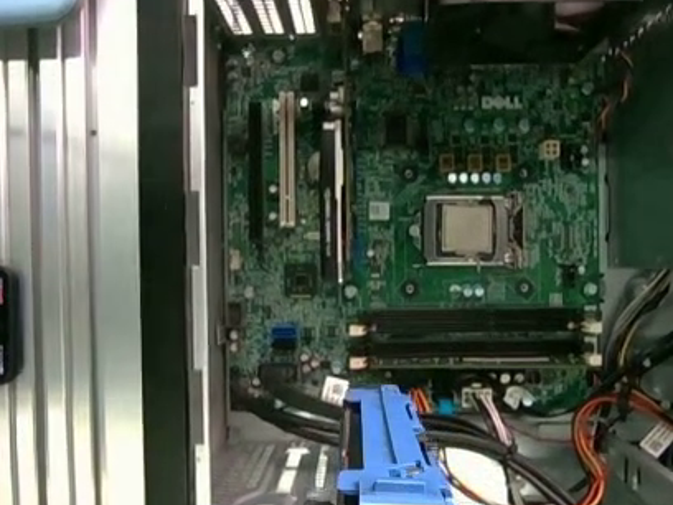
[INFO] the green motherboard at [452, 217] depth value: 41.9 cm
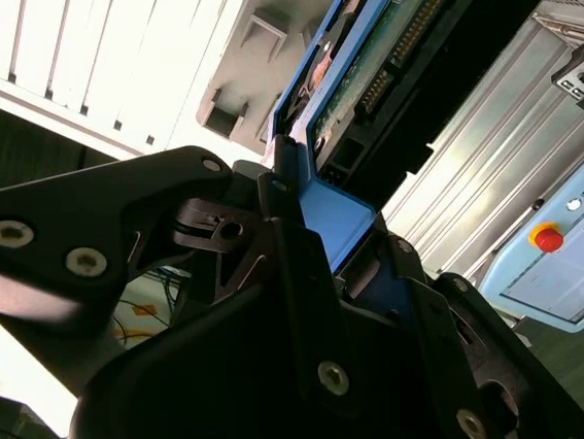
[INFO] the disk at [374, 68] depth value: 12.4 cm
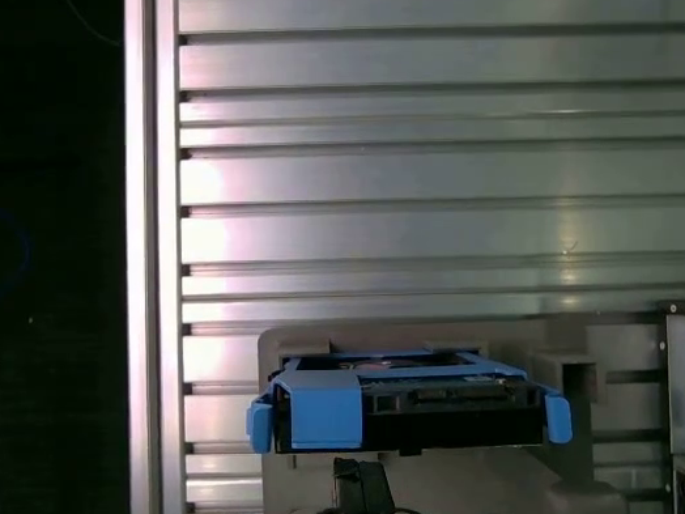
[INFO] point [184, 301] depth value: 34.4 cm
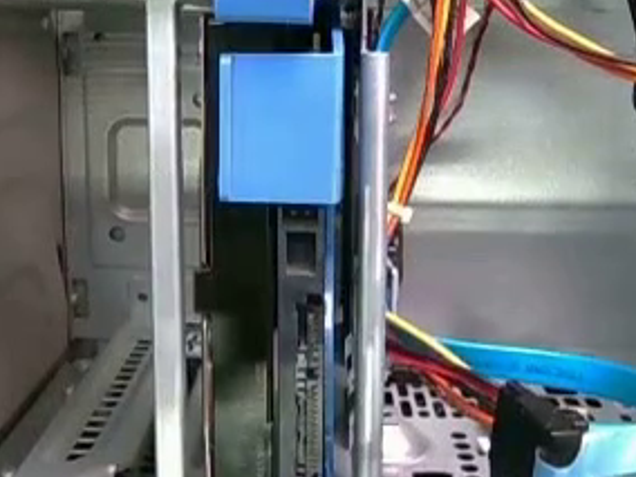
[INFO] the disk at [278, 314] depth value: 16.4 cm
